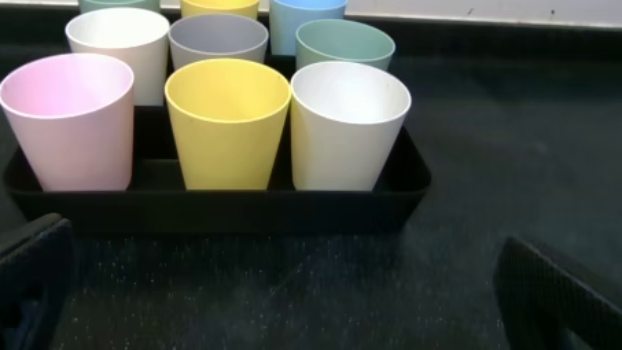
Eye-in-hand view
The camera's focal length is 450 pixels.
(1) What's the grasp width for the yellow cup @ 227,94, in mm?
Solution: Best guess: 62mm.
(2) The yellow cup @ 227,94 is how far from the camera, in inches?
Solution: Estimated at 11.6in.
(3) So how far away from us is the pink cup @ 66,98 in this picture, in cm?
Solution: Estimated at 28.0cm.
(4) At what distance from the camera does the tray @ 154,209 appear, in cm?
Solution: It's roughly 26.3cm from the lens.
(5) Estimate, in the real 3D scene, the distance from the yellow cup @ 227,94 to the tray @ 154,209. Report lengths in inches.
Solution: Looks like 3.4in.
